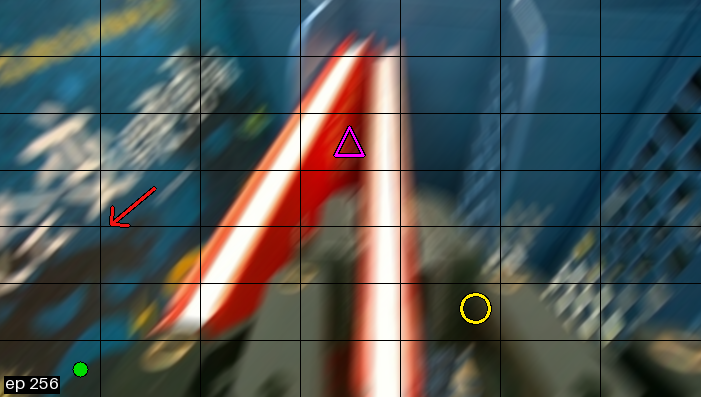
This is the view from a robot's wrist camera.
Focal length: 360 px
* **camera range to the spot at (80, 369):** 133 millimeters
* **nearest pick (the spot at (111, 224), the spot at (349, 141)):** The spot at (111, 224)
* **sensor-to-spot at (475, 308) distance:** 67 millimeters
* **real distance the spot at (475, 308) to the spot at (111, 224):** 140 millimeters
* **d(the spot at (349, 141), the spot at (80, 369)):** 140 millimeters
